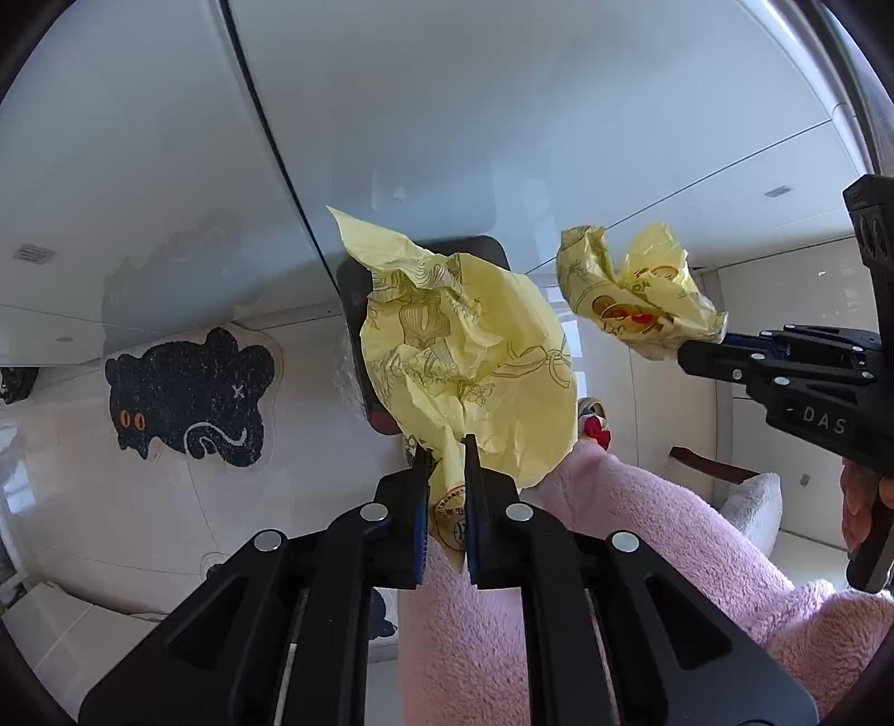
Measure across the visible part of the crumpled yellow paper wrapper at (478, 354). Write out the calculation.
Physical size ≈ 7.0 cm
Endpoints: (376, 394), (560, 322)
Size in the image = √((560 − 376)² + (394 − 322)²) = 198 px
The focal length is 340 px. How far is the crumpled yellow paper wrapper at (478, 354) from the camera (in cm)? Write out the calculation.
Distance = focal length × physical size / size in the image = 340 × 7.0 / 198 = 12.0 cm
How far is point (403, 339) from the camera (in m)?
0.120
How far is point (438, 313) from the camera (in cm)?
12.0
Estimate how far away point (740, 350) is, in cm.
12.0
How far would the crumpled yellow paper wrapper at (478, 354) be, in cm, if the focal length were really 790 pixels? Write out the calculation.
Distance = focal length × physical size / size in the image = 790 × 7.0 / 198 = 27.9 cm
